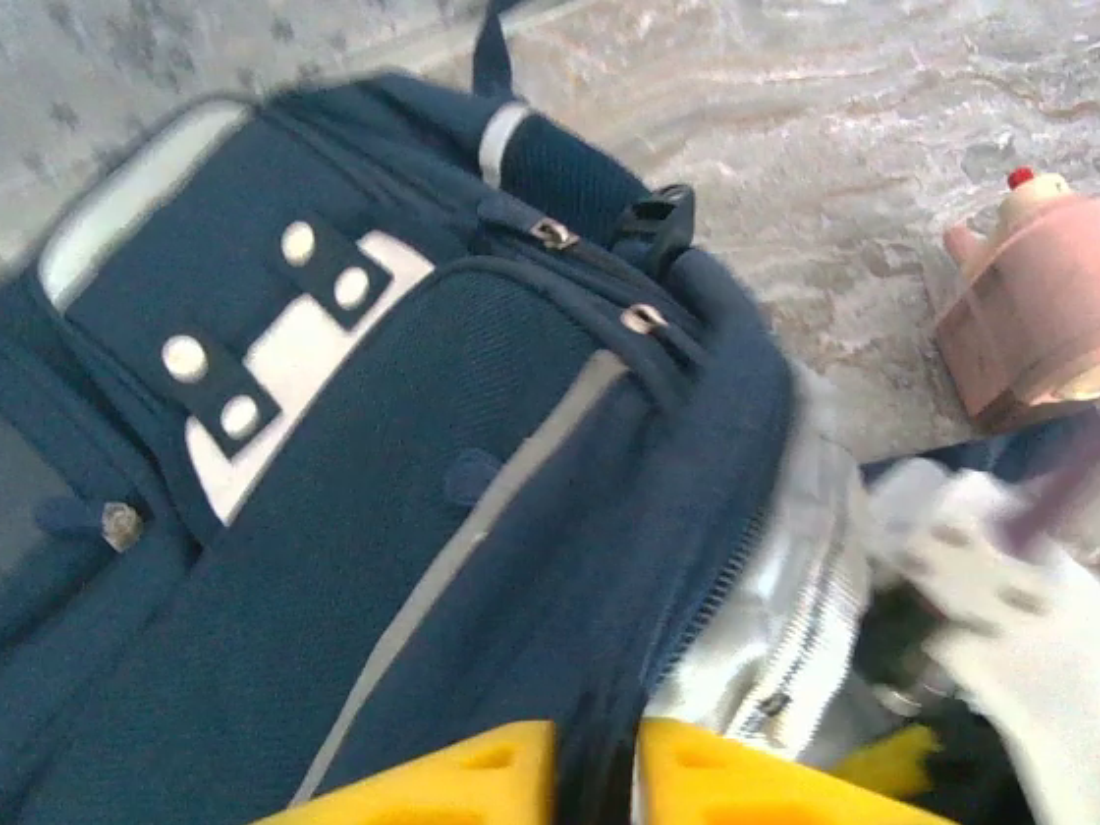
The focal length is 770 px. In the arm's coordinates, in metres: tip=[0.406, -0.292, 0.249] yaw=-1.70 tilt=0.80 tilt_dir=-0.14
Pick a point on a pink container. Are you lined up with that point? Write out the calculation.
Pink container: at (1051, 315)
Spot straight below the gripper: (586, 760)
Offset right in the picture: about 0.172 m
Offset up in the picture: about 0.152 m
Picture right, in the arm's axes = (cos(yaw), sin(yaw)) = (cos(-1.70), sin(-1.70)) = (-0.129, -0.992)
Picture up, in the arm's axes = (-sin(yaw), cos(yaw)) = (0.992, -0.129)
Move = offset right * picture right + offset up * picture up = 0.172 * (-0.129, -0.992) + 0.152 * (0.992, -0.129) = (0.129, -0.190) m
Goal = tip + move = (0.406, -0.292) + (0.129, -0.190) = (0.535, -0.482) m
Length of the move = sqrt(0.129^2 + (-0.190)^2) = 0.230 m
Lined up (within 0.02 m)? 0.230 >= 0.02, so no
